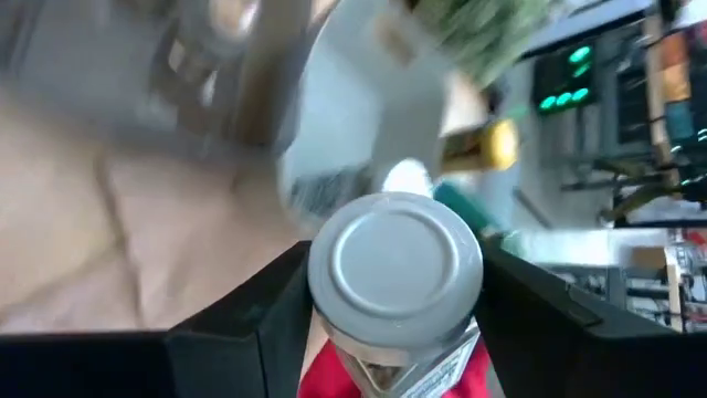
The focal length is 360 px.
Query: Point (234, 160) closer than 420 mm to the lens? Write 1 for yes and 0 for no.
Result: 1
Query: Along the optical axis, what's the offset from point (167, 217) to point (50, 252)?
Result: -40 mm
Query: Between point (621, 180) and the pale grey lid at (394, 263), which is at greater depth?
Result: point (621, 180)
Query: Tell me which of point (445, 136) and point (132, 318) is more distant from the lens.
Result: point (445, 136)
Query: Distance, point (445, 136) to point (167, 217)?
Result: 282 mm
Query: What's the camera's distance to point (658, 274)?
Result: 3123 mm
